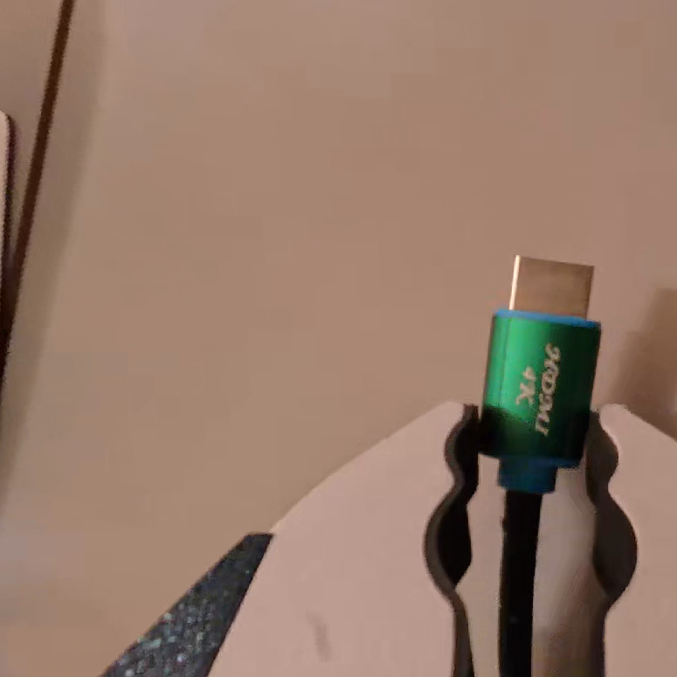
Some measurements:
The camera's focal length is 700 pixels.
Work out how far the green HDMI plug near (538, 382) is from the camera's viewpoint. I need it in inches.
Maybe 4.8 in.
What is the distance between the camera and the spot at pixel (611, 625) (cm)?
About 6.9 cm.
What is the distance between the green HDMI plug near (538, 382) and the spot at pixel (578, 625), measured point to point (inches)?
2.1 in
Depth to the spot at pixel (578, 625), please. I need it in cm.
I'd say 13.1 cm.
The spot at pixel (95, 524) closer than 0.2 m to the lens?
no
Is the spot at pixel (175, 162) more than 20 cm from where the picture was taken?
yes
